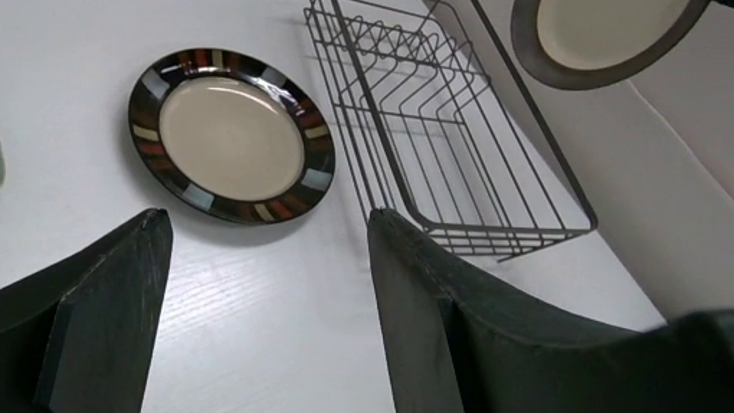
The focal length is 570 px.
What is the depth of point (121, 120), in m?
0.55
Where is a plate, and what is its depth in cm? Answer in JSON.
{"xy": [229, 133], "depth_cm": 58.5}
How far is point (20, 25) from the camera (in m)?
0.56
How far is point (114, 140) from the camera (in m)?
0.53
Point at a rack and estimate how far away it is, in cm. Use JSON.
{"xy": [436, 151], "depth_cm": 73.2}
